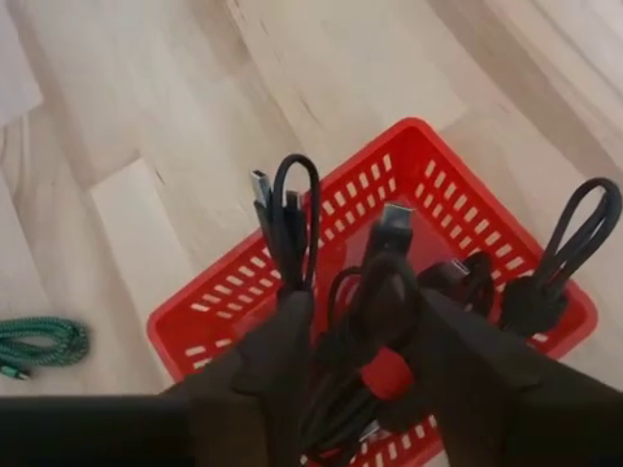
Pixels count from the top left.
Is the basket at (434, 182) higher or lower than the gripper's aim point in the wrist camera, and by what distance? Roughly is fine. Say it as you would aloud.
one centimetre up
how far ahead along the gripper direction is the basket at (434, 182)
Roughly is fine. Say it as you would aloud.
ten centimetres
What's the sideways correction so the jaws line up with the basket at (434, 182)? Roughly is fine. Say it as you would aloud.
four centimetres to the right
